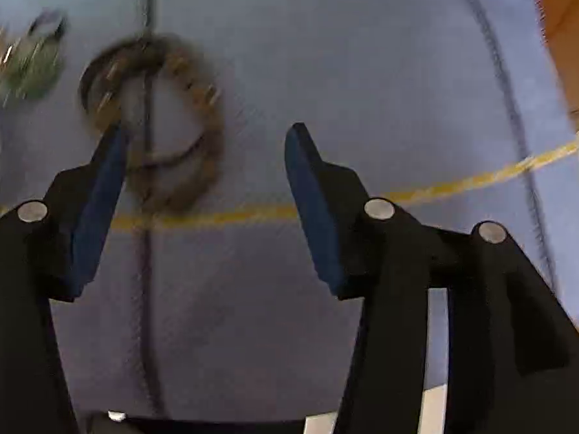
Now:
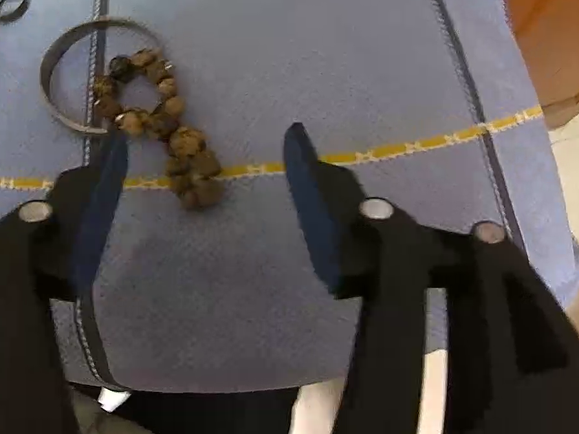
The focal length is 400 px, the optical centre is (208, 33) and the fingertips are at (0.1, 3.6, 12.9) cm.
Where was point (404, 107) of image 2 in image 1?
[455, 146]
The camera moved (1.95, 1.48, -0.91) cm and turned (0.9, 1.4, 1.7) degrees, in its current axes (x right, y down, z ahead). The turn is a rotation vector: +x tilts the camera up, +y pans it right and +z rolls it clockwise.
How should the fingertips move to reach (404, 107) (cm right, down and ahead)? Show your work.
Same point in image 1: (455, 146)
Lens distortion: too large to triangulate
Estimated depth ≈ 14.6 cm
Right of the camera ≈ 7.9 cm
Down from the camera ≈ 3.0 cm
Offset = (right, down, depth) − fingertips = (7.9, 3.0, 14.6) − (0.1, 3.6, 12.9) = (7.8, -0.6, 1.7) cm
Is that point where the fingertips would close? no
